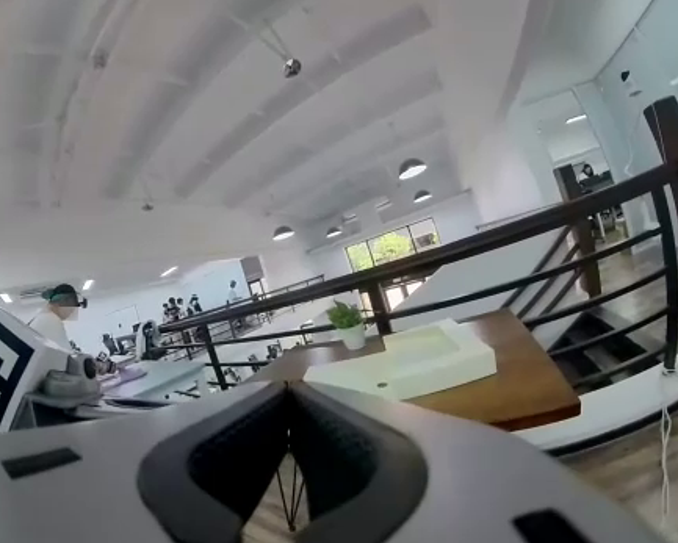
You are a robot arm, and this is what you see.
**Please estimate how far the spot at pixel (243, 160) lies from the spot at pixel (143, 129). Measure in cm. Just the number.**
193

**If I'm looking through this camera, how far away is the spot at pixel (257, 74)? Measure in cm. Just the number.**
237

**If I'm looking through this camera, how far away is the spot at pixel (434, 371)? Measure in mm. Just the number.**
506

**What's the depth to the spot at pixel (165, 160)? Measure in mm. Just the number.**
2940

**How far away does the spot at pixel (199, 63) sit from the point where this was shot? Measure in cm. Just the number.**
180

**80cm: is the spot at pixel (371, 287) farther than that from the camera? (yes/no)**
Yes.

